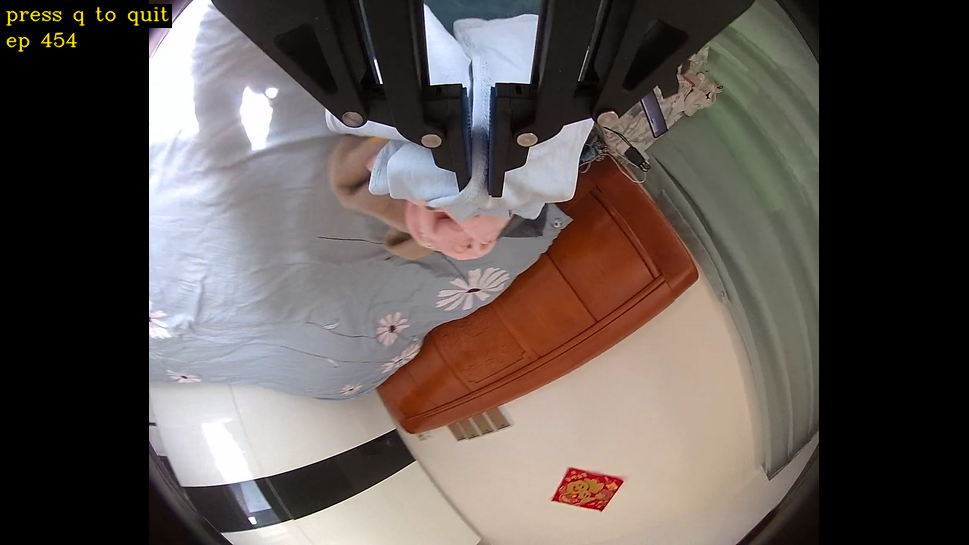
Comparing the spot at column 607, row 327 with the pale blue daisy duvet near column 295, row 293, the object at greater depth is the spot at column 607, row 327.
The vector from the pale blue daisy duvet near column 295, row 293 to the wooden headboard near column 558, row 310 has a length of 86.6 centimetres.
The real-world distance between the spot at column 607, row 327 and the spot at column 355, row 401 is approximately 162.3 centimetres.
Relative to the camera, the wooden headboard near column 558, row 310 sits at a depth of 88.7 centimetres.
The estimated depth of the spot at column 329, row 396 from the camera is 104.8 centimetres.
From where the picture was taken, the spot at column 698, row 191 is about 75.4 centimetres away.
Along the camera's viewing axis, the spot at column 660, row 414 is 78.1 centimetres out.
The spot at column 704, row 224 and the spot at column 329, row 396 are 194.8 centimetres apart.
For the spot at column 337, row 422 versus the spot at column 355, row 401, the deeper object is the spot at column 355, row 401.
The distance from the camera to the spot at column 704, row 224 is 74.3 centimetres.
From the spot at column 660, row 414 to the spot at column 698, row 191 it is 97.1 centimetres.
